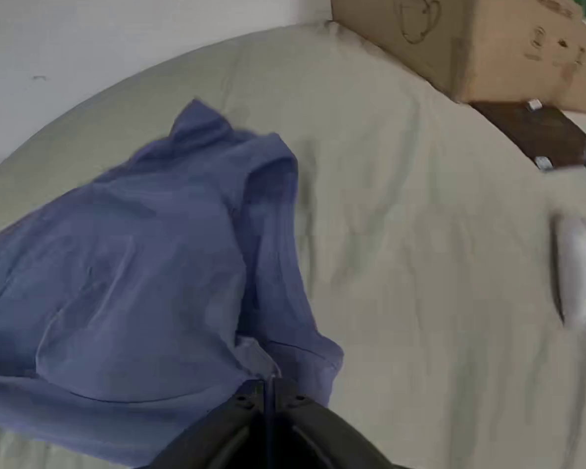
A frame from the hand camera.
Depth estimate for the spot at pixel (483,443), please.
A: 8.4 inches
B: 5.2 inches
C: 3.2 inches
D: 2.0 inches
B
What distance separates the spot at pixel (236,37) from the camera?
A: 27.4 inches
B: 38.9 inches
A
Give an estimate of the distance between the spot at pixel (170,108) and the spot at pixel (236,37).
A: 17.1 inches
B: 37.0 inches
A
How far from the camera would you say the spot at pixel (90,166) is?
A: 52.5 inches
B: 28.5 inches
C: 15.5 inches
D: 8.4 inches
C
please estimate depth for the spot at pixel (170,108)
A: 37.5 inches
B: 17.8 inches
B
